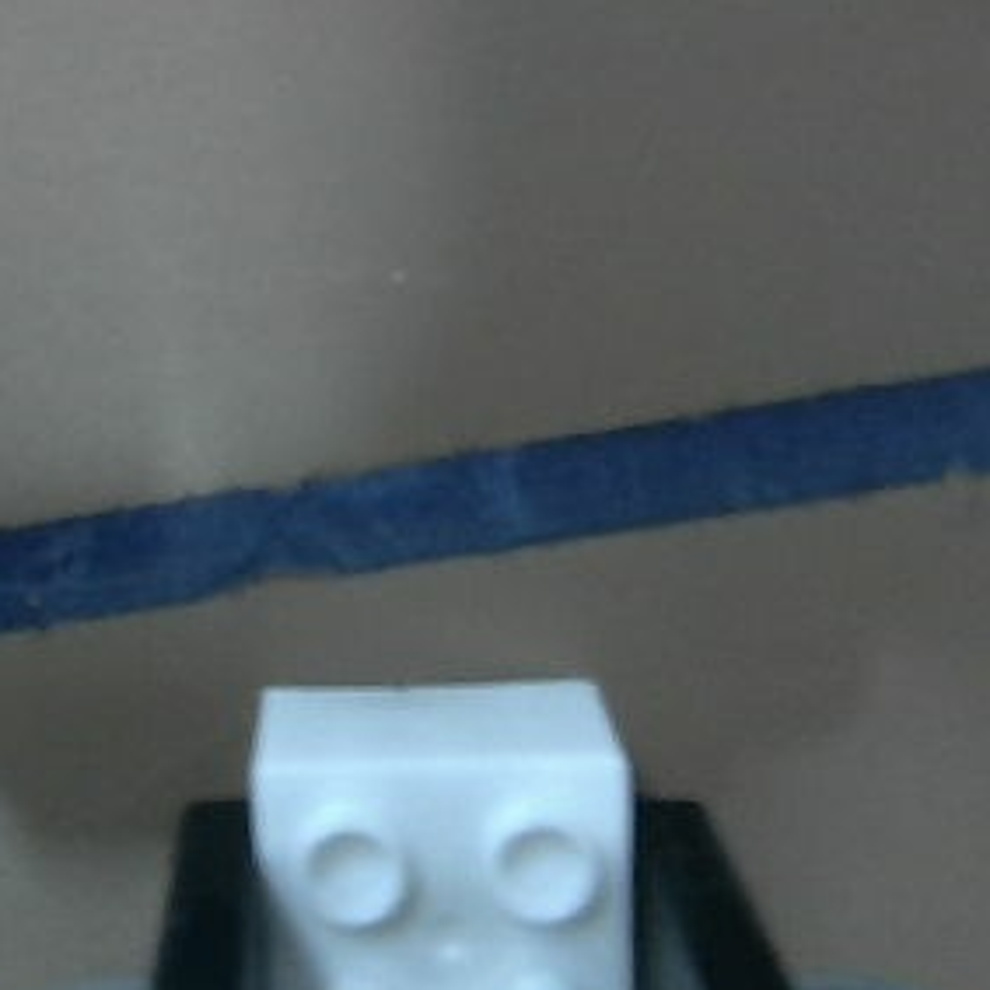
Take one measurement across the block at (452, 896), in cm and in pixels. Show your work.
Actual span ≈ 3.2 cm
Edges: (272, 899), (632, 894)
Span in pixels = sqrt((632 - 272)^2 + (899 - 894)^2) = 360 px
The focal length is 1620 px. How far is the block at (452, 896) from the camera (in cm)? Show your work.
Distance from the camera = focal length * actual span / span in pixels = 1620 * 3.2 / 360 = 14.4 cm
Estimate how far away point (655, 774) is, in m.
0.164
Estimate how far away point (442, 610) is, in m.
0.163
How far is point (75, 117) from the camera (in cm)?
16.0
